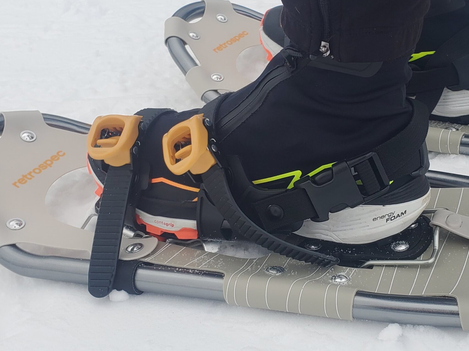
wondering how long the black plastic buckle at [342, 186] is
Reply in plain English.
In real life, the black plastic buckle at [342, 186] is about 6.5 cm long.

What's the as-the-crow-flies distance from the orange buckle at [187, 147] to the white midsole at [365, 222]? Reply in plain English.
Measured point to point, the orange buckle at [187, 147] and the white midsole at [365, 222] are 16.2 cm apart.

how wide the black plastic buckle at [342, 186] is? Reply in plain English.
The breadth of the black plastic buckle at [342, 186] is about 3.7 cm.

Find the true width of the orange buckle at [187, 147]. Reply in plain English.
The width across the orange buckle at [187, 147] works out to 4.5 cm.

